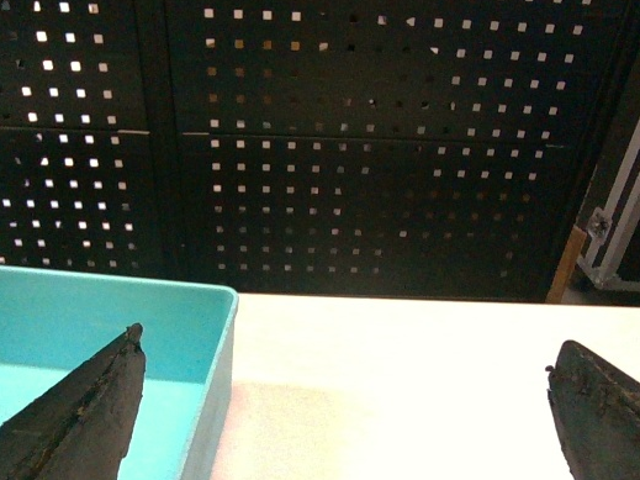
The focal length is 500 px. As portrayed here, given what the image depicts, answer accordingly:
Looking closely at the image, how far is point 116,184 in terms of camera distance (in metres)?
0.742

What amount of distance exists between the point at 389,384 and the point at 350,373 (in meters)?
0.035

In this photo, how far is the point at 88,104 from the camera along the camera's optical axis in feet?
2.221

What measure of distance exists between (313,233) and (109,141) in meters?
0.341

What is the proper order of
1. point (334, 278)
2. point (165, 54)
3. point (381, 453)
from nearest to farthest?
point (381, 453)
point (165, 54)
point (334, 278)

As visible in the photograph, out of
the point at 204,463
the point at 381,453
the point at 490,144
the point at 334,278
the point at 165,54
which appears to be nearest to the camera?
the point at 204,463

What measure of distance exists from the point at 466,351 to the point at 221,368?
0.251 meters

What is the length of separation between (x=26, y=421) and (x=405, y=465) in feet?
1.132

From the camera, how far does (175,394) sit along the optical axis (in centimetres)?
40.3

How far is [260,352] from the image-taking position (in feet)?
1.495

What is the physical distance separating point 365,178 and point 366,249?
0.130 metres

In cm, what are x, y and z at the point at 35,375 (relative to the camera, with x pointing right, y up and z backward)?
(-24.2, -11.6, -40.8)

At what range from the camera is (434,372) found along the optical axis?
0.447 meters

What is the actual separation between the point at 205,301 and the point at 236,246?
17.59 inches

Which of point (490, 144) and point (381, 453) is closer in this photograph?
point (381, 453)

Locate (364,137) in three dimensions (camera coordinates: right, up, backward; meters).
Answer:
(0.065, 0.150, -0.724)

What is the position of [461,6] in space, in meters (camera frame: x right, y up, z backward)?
(0.182, 0.301, -0.636)

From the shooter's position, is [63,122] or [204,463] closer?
[204,463]

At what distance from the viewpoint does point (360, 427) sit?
0.394m

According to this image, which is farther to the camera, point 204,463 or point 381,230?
point 381,230

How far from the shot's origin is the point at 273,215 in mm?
783

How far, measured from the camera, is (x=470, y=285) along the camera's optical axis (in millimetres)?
868

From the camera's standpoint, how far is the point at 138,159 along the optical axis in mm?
722
